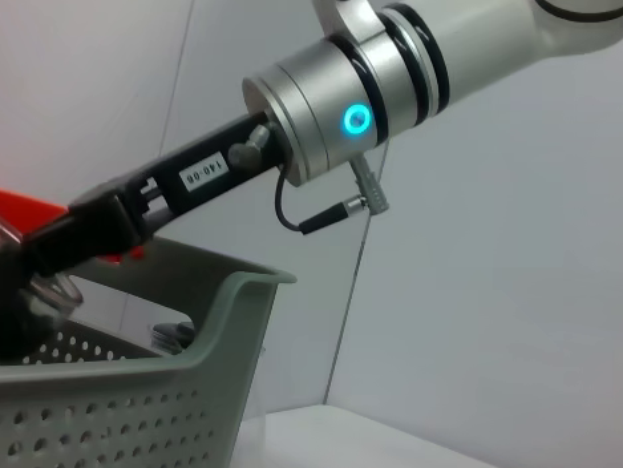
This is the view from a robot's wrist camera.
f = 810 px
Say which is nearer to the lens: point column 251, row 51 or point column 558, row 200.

point column 251, row 51

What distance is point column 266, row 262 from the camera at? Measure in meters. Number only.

0.836

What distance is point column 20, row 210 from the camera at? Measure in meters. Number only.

0.501

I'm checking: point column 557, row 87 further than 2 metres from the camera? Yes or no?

No

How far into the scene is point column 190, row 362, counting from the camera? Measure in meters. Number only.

0.318

